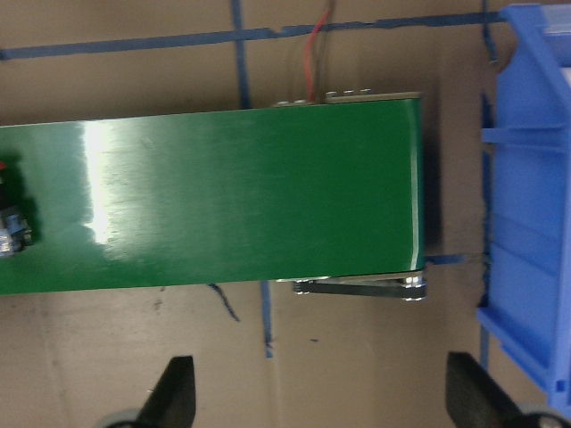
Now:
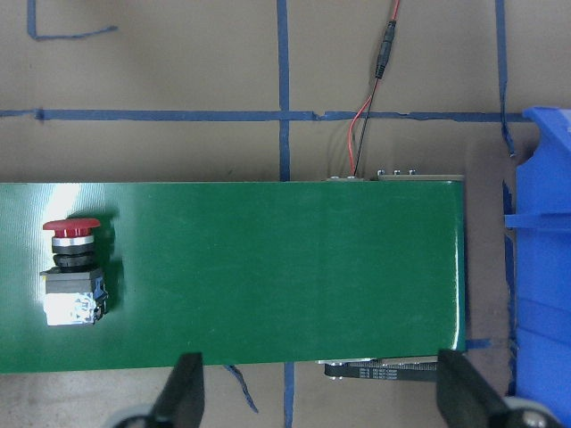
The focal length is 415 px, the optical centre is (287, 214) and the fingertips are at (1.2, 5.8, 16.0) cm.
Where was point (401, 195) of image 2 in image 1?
[352, 118]
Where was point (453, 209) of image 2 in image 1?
[410, 131]
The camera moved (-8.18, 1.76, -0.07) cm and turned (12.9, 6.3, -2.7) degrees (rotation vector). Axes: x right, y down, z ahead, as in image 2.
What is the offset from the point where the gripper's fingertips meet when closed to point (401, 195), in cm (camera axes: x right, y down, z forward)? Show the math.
Match in image 1: (352, 118)
Lens distortion: small
Corrected for the turn = (352, 118) rotated by (-12.9, -6.3, 2.7) degrees = (307, 216)
Shift in x = 307 - 401 = -94 px
Pixels from centre = 307 - 287 = 20 px
Depth = (focal length * move right - pixels from centre * move ahead) / shift = (415 * (-8.18) - 20 * (-0.07)) / (-94) = (-3394.7 - (-1.4)) / (-94) = -3393.3 / (-94) = 36.1 cm
Right of the camera = (x - centre x) * depth / focal length = (401 - 287) * 36.1 / 415 = 9.9 cm
Down from the camera = (y - centre y) * depth / focal length = (195 - 214) * 36.1 / 415 = -1.7 cm
From the fingertips = (right, down, depth) - fingertips = (9.9, -1.7, 36.1) - (1.2, 5.8, 16.0) = (8.7, -7.5, 20.1) cm
If I closed now, would that point be between the fingertips? no
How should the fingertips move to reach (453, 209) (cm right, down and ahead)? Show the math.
Match in image 1: (410, 131)
Lens distortion: small
Corrected for the turn = (410, 131) rotated by (-12.9, -6.3, 2.7) degrees = (361, 231)
Shift in x = 361 - 453 = -92 px
Pixels from centre = 361 - 287 = 74 px
Depth = (focal length * move right - pixels from centre * move ahead) / shift = (415 * (-8.18) - 74 * (-0.07)) / (-92) = (-3394.7 - (-5.18)) / (-92) = -3389.52 / (-92) = 36.8 cm
Right of the camera = (x - centre x) * depth / focal length = (453 - 287) * 36.8 / 415 = 14.7 cm
Down from the camera = (y - centre y) * depth / focal length = (209 - 214) * 36.8 / 415 = -0.4 cm
From the fingertips = (right, down, depth) - fingertips = (14.7, -0.4, 36.8) - (1.2, 5.8, 16.0) = (13.5, -6.2, 20.8) cm
If I closed now, would that point be between the fingertips? no
